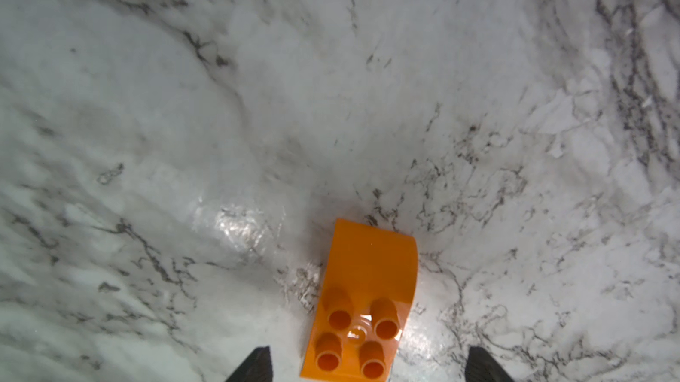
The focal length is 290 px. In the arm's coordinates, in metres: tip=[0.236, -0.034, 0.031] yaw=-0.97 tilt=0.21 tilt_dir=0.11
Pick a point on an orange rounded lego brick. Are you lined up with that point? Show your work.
Orange rounded lego brick: pixel (360, 306)
Going straight down, the gripper lands at: (363, 355)
Gap right in the picture ≈ 0.000 m
Gap up in the picture ≈ 0.017 m
Picture right, in the arm's axes = (cos(yaw), sin(yaw)) = (cos(-0.97), sin(-0.97)) = (0.565, -0.825)
Picture up, in the arm's axes = (-sin(yaw), cos(yaw)) = (0.825, 0.565)
Move = gap right × picture right + gap up × picture up = 0.000 × (0.565, -0.825) + 0.017 × (0.825, 0.565) = (0.014, 0.010) m
Goal = tip + move = (0.236, -0.034) + (0.014, 0.010) = (0.250, -0.024) m
Length of the move = √(0.014² + 0.010²) = 0.017 m
Lined up (within 0.02 m)? 0.017 < 0.02, so yes
